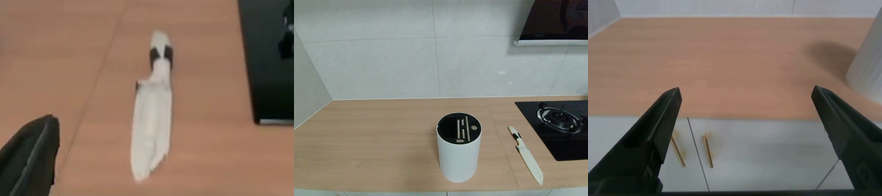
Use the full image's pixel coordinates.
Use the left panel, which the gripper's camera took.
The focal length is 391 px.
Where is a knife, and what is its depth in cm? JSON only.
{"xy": [153, 114], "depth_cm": 40.6}
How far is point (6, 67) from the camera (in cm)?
49.8
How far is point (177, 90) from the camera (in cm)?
44.9
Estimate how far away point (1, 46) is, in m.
0.536
